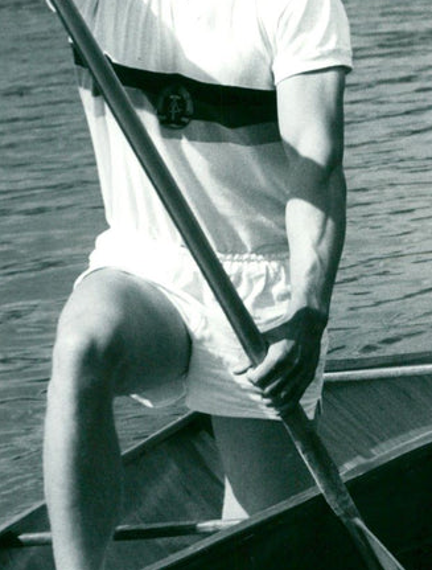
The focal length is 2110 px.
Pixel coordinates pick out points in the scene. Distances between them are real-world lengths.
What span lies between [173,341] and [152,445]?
1.01 meters

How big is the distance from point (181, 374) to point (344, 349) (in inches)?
98.9

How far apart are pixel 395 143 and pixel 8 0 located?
18.2 feet

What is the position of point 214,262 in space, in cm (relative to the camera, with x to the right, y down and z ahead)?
(0, -4, 382)

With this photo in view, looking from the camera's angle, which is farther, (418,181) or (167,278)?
(418,181)

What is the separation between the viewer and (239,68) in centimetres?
392

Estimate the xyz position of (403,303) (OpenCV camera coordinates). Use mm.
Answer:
(602, 59, 6846)

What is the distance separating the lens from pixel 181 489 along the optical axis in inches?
196

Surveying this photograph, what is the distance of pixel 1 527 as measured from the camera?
4.40 m

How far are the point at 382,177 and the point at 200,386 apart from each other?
4.42 meters

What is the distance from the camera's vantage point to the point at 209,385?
4050 millimetres

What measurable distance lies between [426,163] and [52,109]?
2493mm

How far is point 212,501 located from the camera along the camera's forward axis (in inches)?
198

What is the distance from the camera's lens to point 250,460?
170 inches

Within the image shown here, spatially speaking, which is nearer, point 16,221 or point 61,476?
point 61,476

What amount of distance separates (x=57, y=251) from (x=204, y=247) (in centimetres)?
405

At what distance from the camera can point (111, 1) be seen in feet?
13.2

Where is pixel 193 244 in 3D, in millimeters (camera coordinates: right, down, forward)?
(-41, -74, 3820)

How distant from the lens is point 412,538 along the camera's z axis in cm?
469

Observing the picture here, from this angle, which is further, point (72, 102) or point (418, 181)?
point (72, 102)

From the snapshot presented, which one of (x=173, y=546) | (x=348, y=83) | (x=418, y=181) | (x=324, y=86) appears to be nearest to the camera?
(x=324, y=86)

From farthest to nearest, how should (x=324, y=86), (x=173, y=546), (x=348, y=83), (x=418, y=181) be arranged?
(x=348, y=83), (x=418, y=181), (x=173, y=546), (x=324, y=86)

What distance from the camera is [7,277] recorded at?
7545mm
